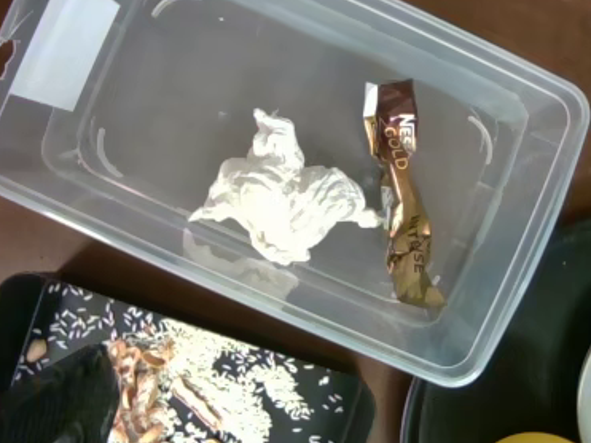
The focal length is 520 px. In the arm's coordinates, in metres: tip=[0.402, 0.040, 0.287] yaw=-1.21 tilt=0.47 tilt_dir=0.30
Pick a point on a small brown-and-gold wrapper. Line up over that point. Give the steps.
Small brown-and-gold wrapper: pixel (391, 105)
Spot straight below the gripper: (358, 239)
Offset right in the image ≈ 0.021 m
Offset up in the image ≈ 0.093 m
Image right, in the arm's axes = (cos(yaw), sin(yaw)) = (cos(-1.21), sin(-1.21)) = (0.353, -0.936)
Image up, in the arm's axes = (-sin(yaw), cos(yaw)) = (0.936, 0.353)
Move = offset right · image right + offset up · image up = 0.021 · (0.353, -0.936) + 0.093 · (0.936, 0.353) = (0.094, 0.013) m
Target = tip + move = (0.402, 0.040) + (0.094, 0.013) = (0.496, 0.053) m
Length of the move = √(0.094² + 0.013²) = 0.095 m
Lined up already (within 0.02 m)? 0.095 ≥ 0.02, so no
